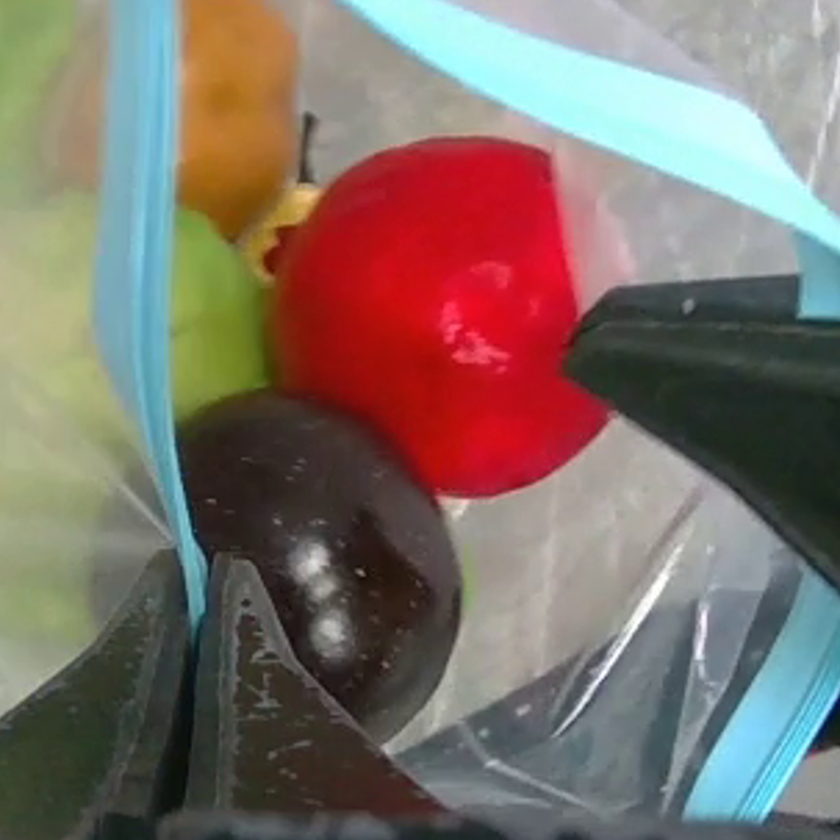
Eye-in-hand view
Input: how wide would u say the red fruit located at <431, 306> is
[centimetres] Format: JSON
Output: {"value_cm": 5.8}
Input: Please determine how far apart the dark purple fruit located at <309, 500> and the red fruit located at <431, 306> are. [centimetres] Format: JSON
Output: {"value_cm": 4.7}
